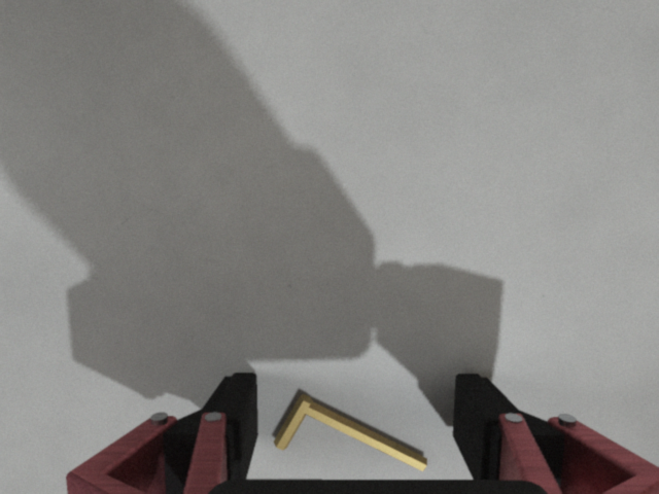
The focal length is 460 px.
Tell me how far it is between the surface at <625, 433> and the hex key @ <346, 428>. Give it in inches. No need to be exact.
Answer: 4 in.
Estimate the distance between the camera and the hex key @ <346, 428>. Give it in inches. No need to be exact.
Answer: 6 in.
Check whether the distance from the camera to the surface at <625, 433> exceeds 10 in. (Y/N)
Answer: N.
I want to know how far the surface at <477, 129> is from the surface at <613, 326>. Give it in inches. No need to be exact.
Answer: 3 in.
I want to know how far the surface at <126, 286> is from the camera. Give it in inches. No need to be exact.
Answer: 6 in.
